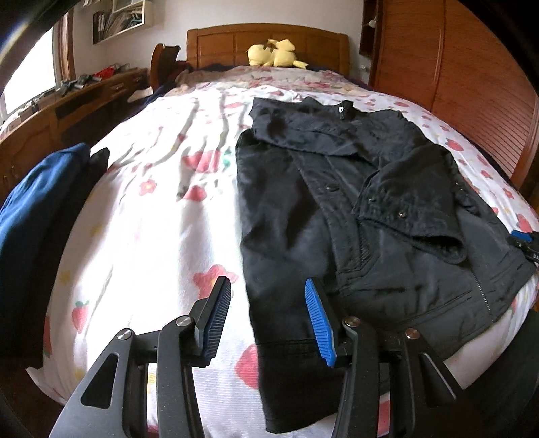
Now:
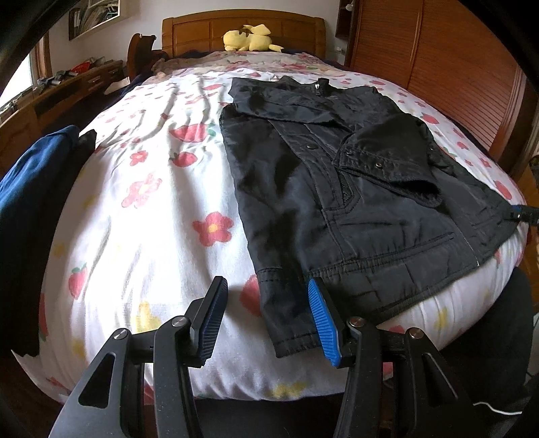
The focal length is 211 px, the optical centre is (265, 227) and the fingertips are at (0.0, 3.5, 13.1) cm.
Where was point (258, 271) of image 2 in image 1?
[257, 344]
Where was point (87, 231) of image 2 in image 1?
[91, 263]
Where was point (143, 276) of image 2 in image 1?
[142, 327]
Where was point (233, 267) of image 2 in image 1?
[232, 333]
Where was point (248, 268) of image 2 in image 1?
[247, 336]
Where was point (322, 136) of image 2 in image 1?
[343, 173]
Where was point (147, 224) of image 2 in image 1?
[149, 269]
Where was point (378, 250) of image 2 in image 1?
[389, 320]
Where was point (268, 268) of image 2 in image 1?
[268, 342]
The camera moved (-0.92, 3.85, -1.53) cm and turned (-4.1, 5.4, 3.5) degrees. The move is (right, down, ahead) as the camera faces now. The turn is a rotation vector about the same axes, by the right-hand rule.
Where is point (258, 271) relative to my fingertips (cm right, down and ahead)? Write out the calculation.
Match in image 1: (257, 344)
Lens distortion: too large to triangulate
Estimated depth ≈ 14.4 cm
Right of the camera = (x − centre x) × depth ÷ focal length = (258 − 265) × 14.4 ÷ 211 = -0.5 cm
Down from the camera = (y − centre y) × depth ÷ focal length = (271 − 227) × 14.4 ÷ 211 = 3.0 cm
Offset = (right, down, depth) − fingertips = (-0.5, 3.0, 14.4) − (0.0, 3.5, 13.1) = (-0.5, -0.5, 1.3) cm
Between the fingers? maybe
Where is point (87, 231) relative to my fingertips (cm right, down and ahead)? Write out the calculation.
Match in image 1: (91, 263)
Lens distortion: too large to triangulate
Estimated depth ≈ 17.8 cm
Right of the camera ≈ -20.7 cm
Down from the camera ≈ 0.4 cm
Offset = (right, down, depth) − fingertips = (-20.7, 0.4, 17.8) − (0.0, 3.5, 13.1) = (-20.7, -3.1, 4.7) cm
Between the fingers? no
